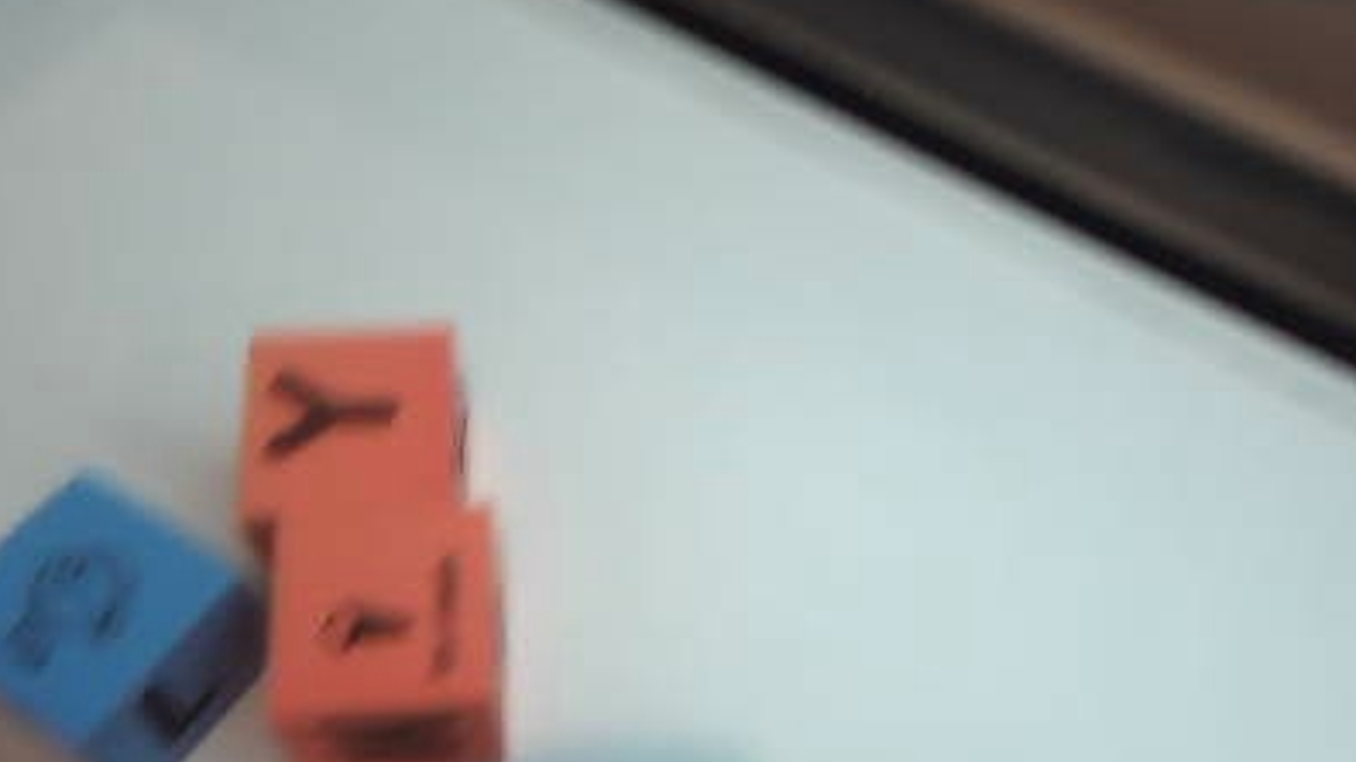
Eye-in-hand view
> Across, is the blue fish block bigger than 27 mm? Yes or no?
Yes
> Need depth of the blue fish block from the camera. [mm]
360
